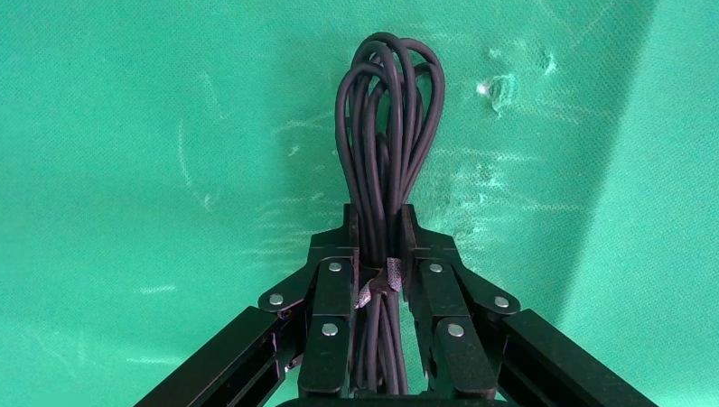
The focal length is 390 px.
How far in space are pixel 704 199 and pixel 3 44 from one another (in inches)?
12.16

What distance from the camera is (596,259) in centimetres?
17.5

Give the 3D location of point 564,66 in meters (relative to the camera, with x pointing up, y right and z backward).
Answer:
(0.055, 0.082, -0.157)

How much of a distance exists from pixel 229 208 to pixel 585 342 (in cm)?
17.9

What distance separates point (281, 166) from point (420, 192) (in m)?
0.062

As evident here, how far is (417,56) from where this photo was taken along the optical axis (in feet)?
0.516

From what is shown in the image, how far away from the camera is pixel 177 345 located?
0.201m

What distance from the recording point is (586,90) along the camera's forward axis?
0.520 feet

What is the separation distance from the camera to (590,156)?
16.4cm

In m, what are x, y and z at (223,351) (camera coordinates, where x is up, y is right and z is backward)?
(-0.034, -0.031, -0.089)

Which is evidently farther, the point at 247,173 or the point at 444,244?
the point at 247,173

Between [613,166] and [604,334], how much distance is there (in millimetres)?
80

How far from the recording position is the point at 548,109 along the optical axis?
0.161 meters

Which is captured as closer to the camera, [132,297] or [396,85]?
[396,85]

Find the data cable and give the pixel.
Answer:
(390, 124)

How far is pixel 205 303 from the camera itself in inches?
7.61

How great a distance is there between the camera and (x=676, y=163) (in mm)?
163
